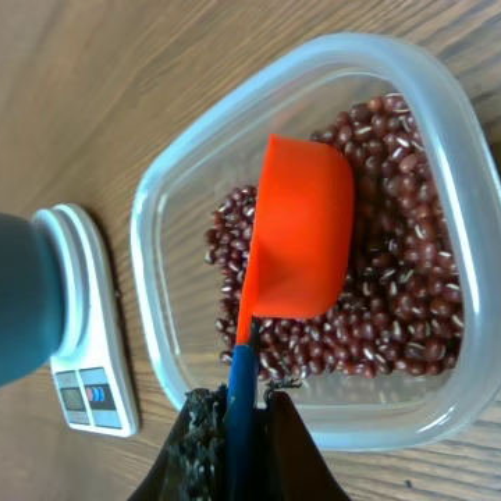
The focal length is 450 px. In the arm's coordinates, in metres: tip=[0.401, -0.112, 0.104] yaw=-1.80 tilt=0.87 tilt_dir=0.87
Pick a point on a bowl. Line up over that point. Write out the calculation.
Bowl: pixel (395, 411)
Going straight down, the gripper lands at: (416, 349)
Error right in the picture ≈ 0.008 m, after correcting for the viewing angle (in raw pixels, the point is left of the landing spot)
Error up in the picture ≈ -0.011 m
Picture right, in the arm's axes = (cos(yaw), sin(yaw)) = (cos(-1.80), sin(-1.80)) = (-0.227, -0.974)
Picture up, in the arm's axes = (-sin(yaw), cos(yaw)) = (0.974, -0.227)
Move = error right * picture right + error up * picture up = 0.008 * (-0.227, -0.974) + (-0.011) * (0.974, -0.227) = (-0.013, -0.005) m
Target = tip + move = (0.401, -0.112) + (-0.013, -0.005) = (0.388, -0.117) m
Length of the move = sqrt((-0.013)^2 + (-0.005)^2) = 0.014 m
Lined up to begin with (within 0.02 m)? 0.014 < 0.02, so yes
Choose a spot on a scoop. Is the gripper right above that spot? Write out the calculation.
Scoop: pixel (304, 216)
Going straight down, the gripper lands at: (416, 349)
Error right in the picture ≈ -0.023 m
Error up in the picture ≈ 0.042 m
Picture right, in the arm's axes = (cos(yaw), sin(yaw)) = (cos(-1.80), sin(-1.80)) = (-0.227, -0.974)
Picture up, in the arm's axes = (-sin(yaw), cos(yaw)) = (0.974, -0.227)
Move = error right * picture right + error up * picture up = -0.023 * (-0.227, -0.974) + 0.042 * (0.974, -0.227) = (0.046, 0.013) m
Target = tip + move = (0.401, -0.112) + (0.046, 0.013) = (0.447, -0.099) m
Length of the move = sqrt(0.046^2 + 0.013^2) = 0.048 m
Lined up (within 0.02 m)? 0.048 >= 0.02, so no
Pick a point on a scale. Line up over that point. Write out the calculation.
Scale: pixel (89, 369)
Going straight down, the gripper lands at: (416, 349)
Error right in the picture ≈ -0.325 m
Error up in the picture ≈ -0.097 m
Picture right, in the arm's axes = (cos(yaw), sin(yaw)) = (cos(-1.80), sin(-1.80)) = (-0.227, -0.974)
Picture up, in the arm's axes = (-sin(yaw), cos(yaw)) = (0.974, -0.227)
Move = error right * picture right + error up * picture up = -0.325 * (-0.227, -0.974) + (-0.097) * (0.974, -0.227) = (-0.021, 0.339) m
Target = tip + move = (0.401, -0.112) + (-0.021, 0.339) = (0.380, 0.227) m
Length of the move = sqrt((-0.021)^2 + 0.339^2) = 0.340 m
Lined up to begin with (within 0.02 m)? 0.340 >= 0.02, so no
